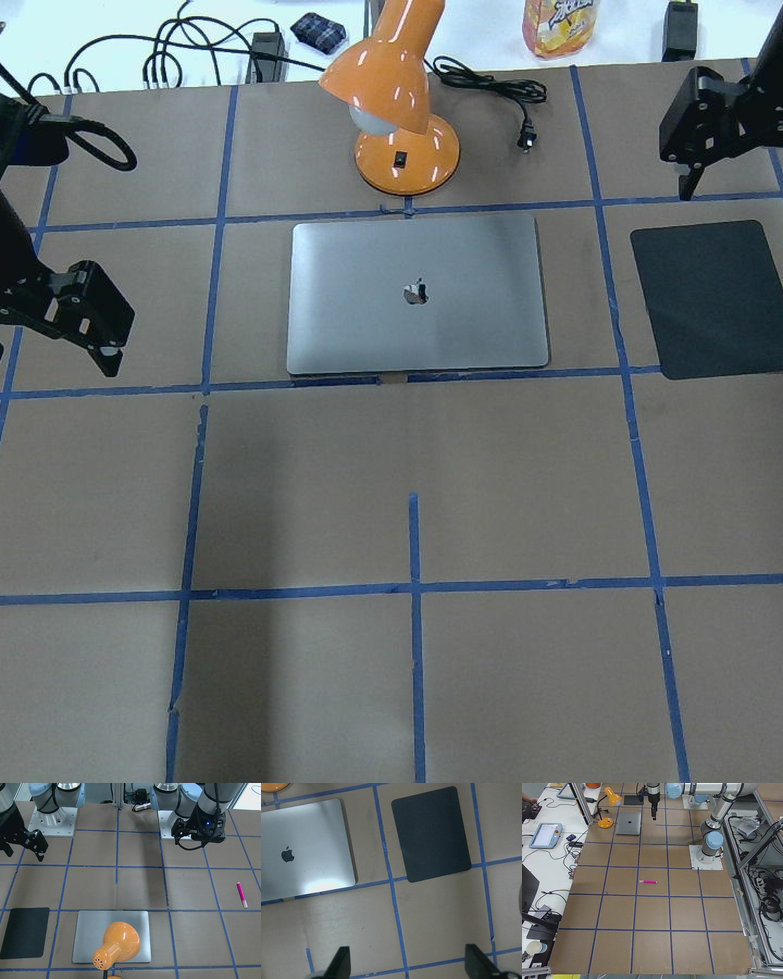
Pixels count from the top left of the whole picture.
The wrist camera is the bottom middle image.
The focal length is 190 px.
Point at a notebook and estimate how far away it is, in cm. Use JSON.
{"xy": [301, 848], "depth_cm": 46.9}
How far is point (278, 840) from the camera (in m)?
0.467
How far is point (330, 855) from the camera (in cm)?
47.1
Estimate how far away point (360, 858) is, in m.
0.477
